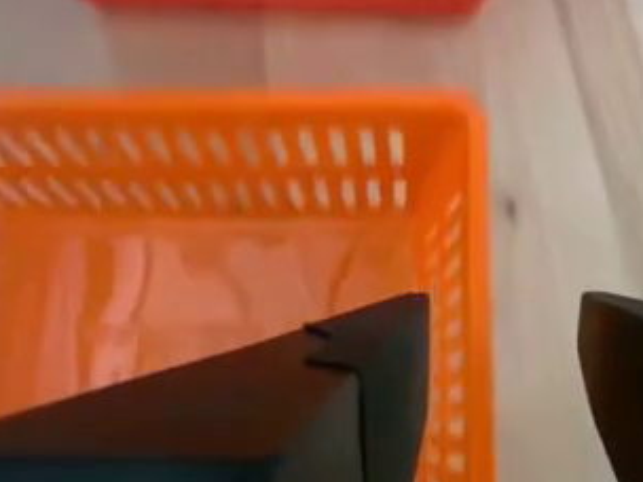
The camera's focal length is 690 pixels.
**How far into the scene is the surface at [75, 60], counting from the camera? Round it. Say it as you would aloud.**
twenty-two centimetres

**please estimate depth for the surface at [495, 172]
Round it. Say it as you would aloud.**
twenty centimetres

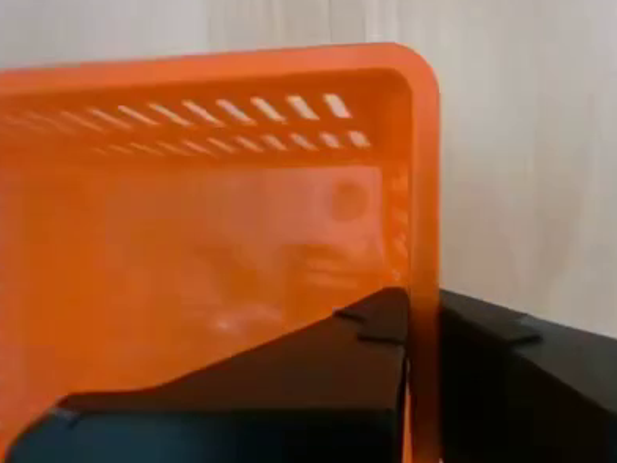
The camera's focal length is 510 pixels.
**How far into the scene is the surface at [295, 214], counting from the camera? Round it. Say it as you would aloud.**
fifteen centimetres

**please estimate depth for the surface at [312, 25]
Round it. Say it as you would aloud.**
fifteen centimetres

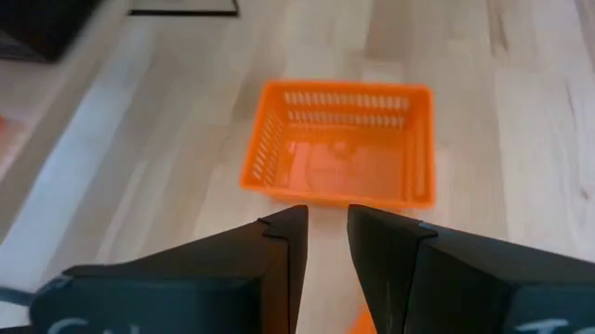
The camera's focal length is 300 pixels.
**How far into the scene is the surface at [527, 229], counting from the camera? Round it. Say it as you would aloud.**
twenty-six centimetres

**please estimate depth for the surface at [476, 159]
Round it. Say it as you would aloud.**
twenty-nine centimetres

